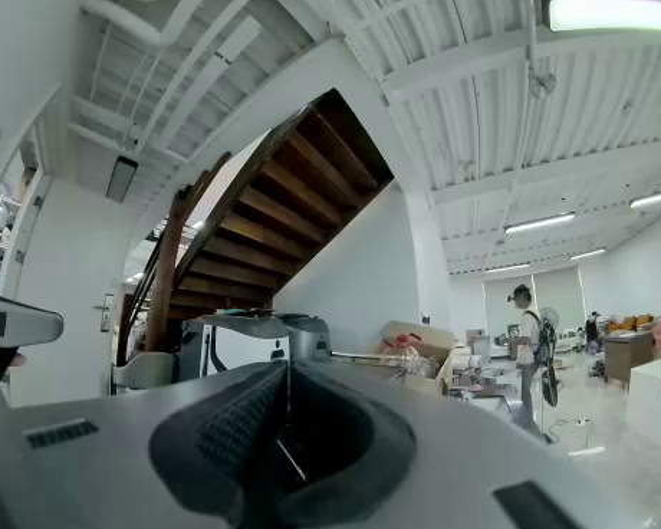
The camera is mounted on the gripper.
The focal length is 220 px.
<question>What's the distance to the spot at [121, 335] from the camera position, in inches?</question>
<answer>It's about 95.3 inches away.</answer>
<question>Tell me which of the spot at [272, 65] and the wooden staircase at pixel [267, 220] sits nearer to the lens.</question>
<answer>I'd say the spot at [272, 65].</answer>
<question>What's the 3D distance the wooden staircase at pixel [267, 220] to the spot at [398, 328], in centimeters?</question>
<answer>~149.9 centimeters</answer>
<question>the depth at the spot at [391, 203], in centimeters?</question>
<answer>The spot at [391, 203] sits about 221.6 centimeters away.</answer>
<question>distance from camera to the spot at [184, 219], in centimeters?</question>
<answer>175.8 centimeters, roughly.</answer>
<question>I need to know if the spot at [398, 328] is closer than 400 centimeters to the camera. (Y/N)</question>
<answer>Y</answer>
